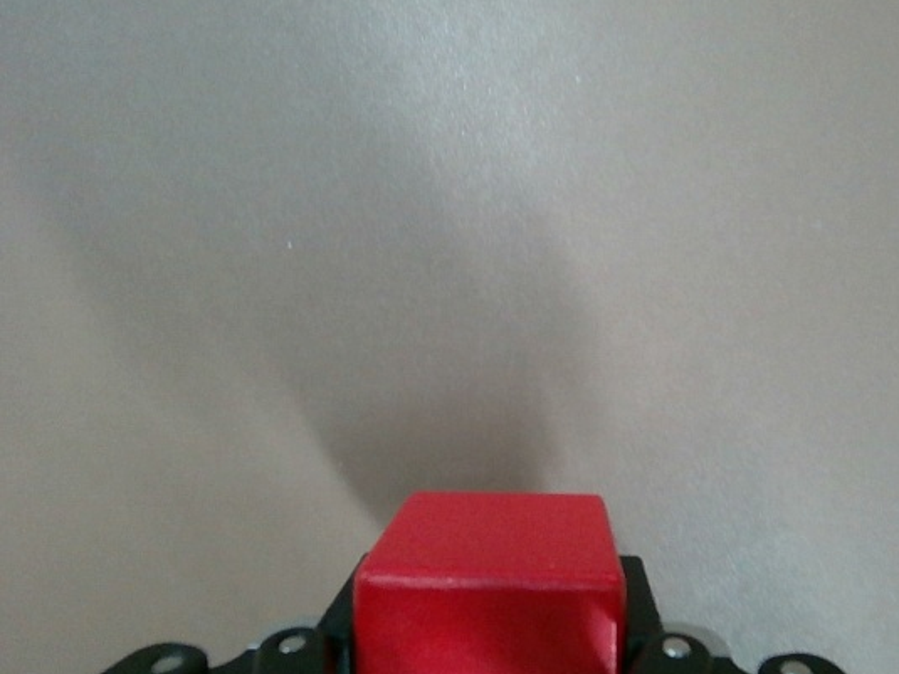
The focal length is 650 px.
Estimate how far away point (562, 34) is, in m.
0.190
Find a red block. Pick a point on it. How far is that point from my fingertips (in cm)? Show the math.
Where the fingertips would meet: at (501, 616), depth ≈ 16.4 cm
Red block: at (491, 597), depth ≈ 11.4 cm
Forward = object depth - fingertip depth = 11.4 - 16.4 = -5.0 cm
Right of the fingertips ≈ 0.1 cm
Down from the fingertips ≈ -2.2 cm
Distance = √(forward² + right² + down²) = √((-5.0)² + 0.1² + (-2.2)²) = 5.5 cm
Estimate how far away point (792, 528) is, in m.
0.209
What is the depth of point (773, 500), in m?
0.208
